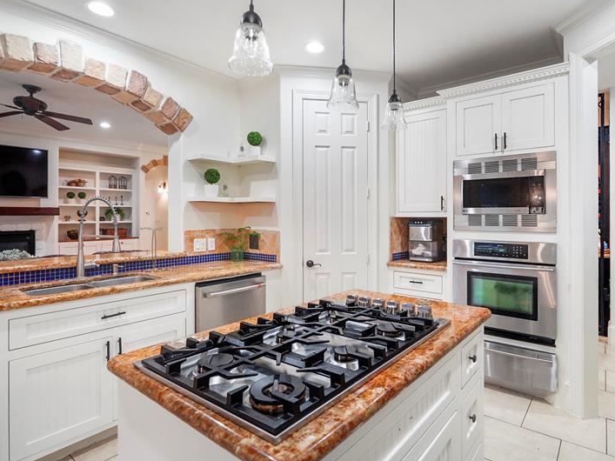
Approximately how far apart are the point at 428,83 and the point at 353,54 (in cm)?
109

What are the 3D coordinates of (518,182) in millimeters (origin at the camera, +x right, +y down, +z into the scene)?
(1580, -361, 2525)

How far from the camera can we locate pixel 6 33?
95.7 inches

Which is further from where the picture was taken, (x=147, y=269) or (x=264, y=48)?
(x=147, y=269)

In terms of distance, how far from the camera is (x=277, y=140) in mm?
3342

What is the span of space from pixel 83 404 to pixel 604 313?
473cm

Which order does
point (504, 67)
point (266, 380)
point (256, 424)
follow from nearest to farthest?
point (256, 424)
point (266, 380)
point (504, 67)

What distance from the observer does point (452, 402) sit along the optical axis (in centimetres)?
126

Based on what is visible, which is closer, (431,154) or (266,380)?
(266,380)

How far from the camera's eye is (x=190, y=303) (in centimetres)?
267

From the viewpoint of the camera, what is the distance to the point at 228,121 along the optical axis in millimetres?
3665

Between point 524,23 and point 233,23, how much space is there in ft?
6.82

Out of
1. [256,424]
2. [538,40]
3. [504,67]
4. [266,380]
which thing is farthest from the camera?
[504,67]

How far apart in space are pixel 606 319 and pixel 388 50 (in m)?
3.63

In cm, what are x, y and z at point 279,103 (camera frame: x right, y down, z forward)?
(-23, -115, 331)

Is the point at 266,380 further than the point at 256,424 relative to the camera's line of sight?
Yes

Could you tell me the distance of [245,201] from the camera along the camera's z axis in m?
3.38

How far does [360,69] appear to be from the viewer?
10.7 ft

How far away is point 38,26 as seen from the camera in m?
2.56

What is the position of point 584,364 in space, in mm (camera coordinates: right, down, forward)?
(1898, 918, 2259)

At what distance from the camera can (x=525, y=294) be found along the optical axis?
2.51m

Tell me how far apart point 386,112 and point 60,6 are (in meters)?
2.25

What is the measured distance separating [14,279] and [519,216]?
3.47 metres
